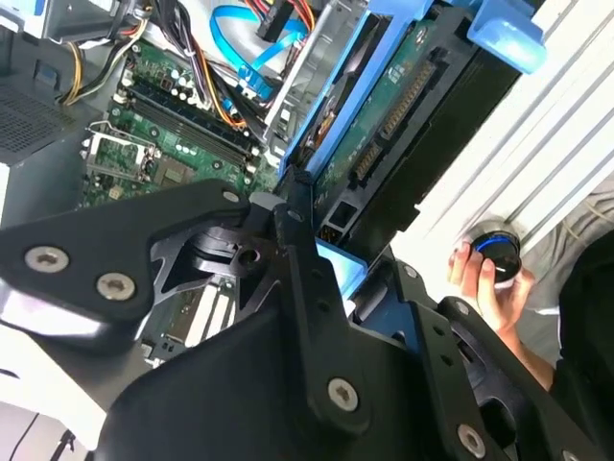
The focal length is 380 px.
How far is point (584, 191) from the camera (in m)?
0.46
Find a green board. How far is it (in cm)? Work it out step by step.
Position in the image: (387, 91)
Opposite edges: (315, 207), (431, 21)
Size in the image = sqrt((431 - 315)^2 + (207 - 21)^2) = 219 px
Actual size: about 6.8 cm
Distance from the camera = focal length * actual size / size in the image = 380 * 6.8 / 219 = 11.8 cm
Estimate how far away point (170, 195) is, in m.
0.10
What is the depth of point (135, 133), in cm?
41.7
